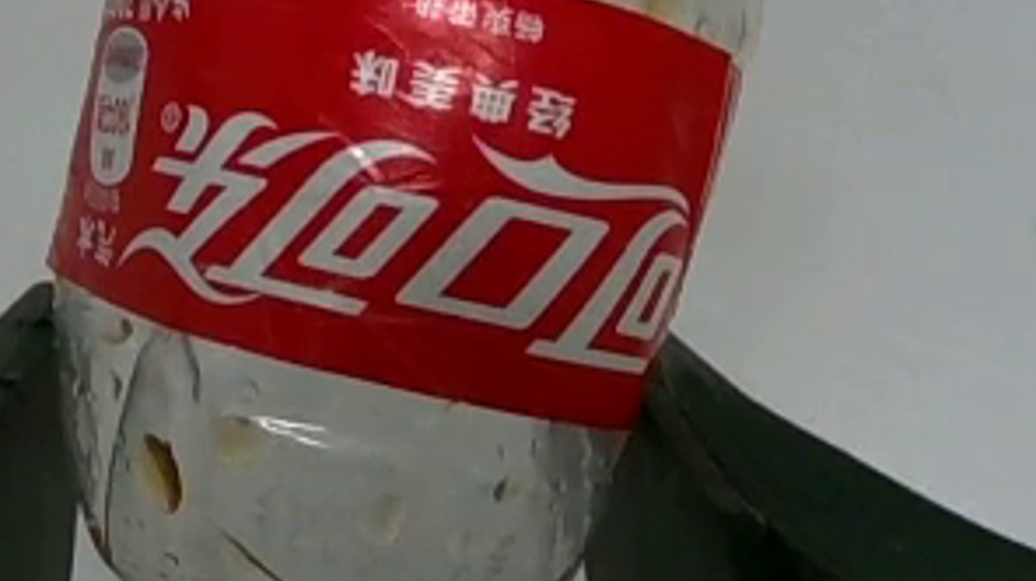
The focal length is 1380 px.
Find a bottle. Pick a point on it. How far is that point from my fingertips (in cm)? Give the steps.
Where the fingertips would meet: pixel (332, 326), depth ≈ 14.9 cm
Bottle: pixel (428, 19), depth ≈ 10.0 cm
Forward = object depth - fingertip depth = 10.0 - 14.9 = -4.9 cm
Right of the fingertips ≈ 0.8 cm
Down from the fingertips ≈ -2.9 cm
Total distance = sqrt(forward^2 + right^2 + down^2) = sqrt((-4.9)^2 + 0.8^2 + (-2.9)^2) = 5.7 cm
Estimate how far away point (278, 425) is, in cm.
10.3
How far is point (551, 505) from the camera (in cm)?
10.8
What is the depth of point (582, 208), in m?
0.10
